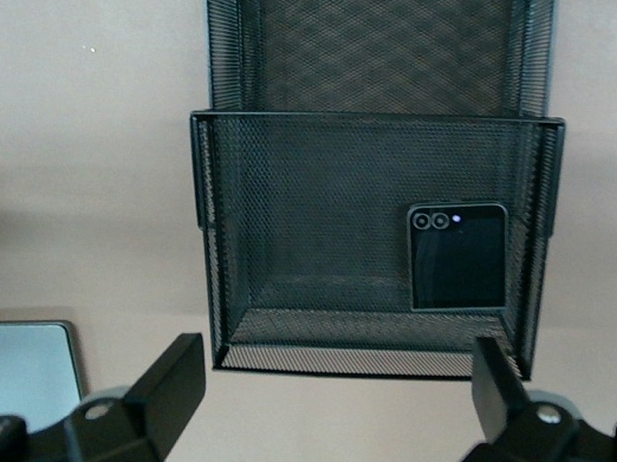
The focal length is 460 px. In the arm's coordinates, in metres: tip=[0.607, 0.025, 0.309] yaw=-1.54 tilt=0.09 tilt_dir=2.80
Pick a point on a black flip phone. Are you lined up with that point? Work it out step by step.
Black flip phone: pixel (458, 239)
Where the gripper would land: (368, 181)
Gap right in the image ≈ 0.069 m
Gap up in the image ≈ -0.016 m
Image right, in the arm's axes = (cos(yaw), sin(yaw)) = (cos(-1.54), sin(-1.54)) = (0.031, -1.000)
Image up, in the arm's axes = (-sin(yaw), cos(yaw)) = (1.000, 0.031)
Move = gap right × image right + gap up × image up = 0.069 × (0.031, -1.000) + (-0.016) × (1.000, 0.031) = (-0.014, -0.069) m
New position = tip + move = (0.607, 0.025) + (-0.014, -0.069) = (0.593, -0.044) m
Distance to move = √((-0.014)² + (-0.069)²) = 0.070 m
Lined up (within 0.02 m)? 0.070 ≥ 0.02, so no
